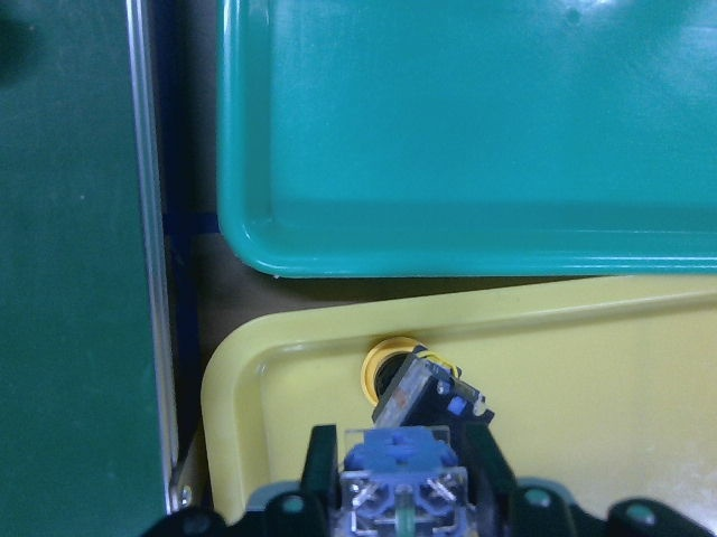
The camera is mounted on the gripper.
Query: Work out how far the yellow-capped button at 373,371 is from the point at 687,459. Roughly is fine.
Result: 19 cm
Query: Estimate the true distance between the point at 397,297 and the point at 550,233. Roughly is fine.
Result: 8 cm
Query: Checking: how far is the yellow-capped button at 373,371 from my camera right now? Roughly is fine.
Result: 26 cm
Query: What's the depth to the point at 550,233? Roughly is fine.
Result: 26 cm
